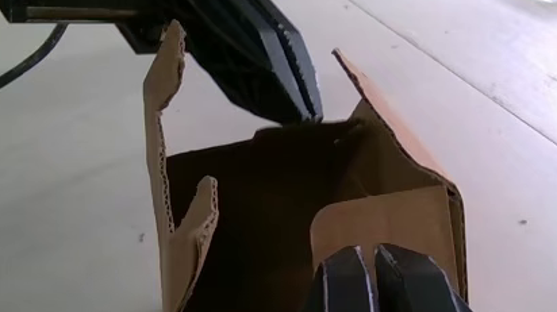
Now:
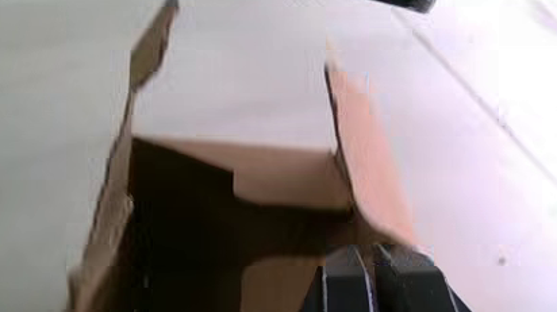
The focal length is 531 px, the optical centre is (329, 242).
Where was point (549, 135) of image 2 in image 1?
[544, 103]
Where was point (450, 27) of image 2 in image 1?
[430, 22]
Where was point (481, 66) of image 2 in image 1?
[467, 52]
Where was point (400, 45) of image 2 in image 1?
[386, 45]
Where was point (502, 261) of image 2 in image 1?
[523, 221]
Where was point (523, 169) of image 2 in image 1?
[526, 136]
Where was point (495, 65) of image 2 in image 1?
[479, 49]
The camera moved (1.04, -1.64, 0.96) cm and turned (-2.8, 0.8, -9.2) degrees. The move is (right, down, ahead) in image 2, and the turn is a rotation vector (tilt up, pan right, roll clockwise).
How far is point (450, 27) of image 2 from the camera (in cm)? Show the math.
Same point in image 1: (430, 22)
Lens distortion: small
Corrected for the turn = (430, 22) rotated by (2.8, -0.8, 9.2) degrees = (461, 11)
Disparity in y = 11 - 27 = -16 px
Pixels from centre = 11 - 242 = -231 px
Depth = (focal length × move down - pixels from centre × move ahead) / disparity = (531 × (-1.64) - (-231) × 0.96) / (-16) = (-870.84 - (-221.76)) / (-16) = -649.08 / (-16) = 40.6 cm
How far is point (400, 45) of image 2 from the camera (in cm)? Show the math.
Same point in image 1: (386, 45)
Lens distortion: small
Corrected for the turn = (386, 45) rotated by (2.8, -0.8, 9.2) degrees = (413, 27)
Disparity in y = 27 - 45 = -18 px
Pixels from centre = 27 - 242 = -215 px
Depth = (focal length × move down - pixels from centre × move ahead) / disparity = (531 × (-1.64) - (-215) × 0.96) / (-18) = (-870.84 - (-206.4)) / (-18) = -664.44 / (-18) = 36.9 cm
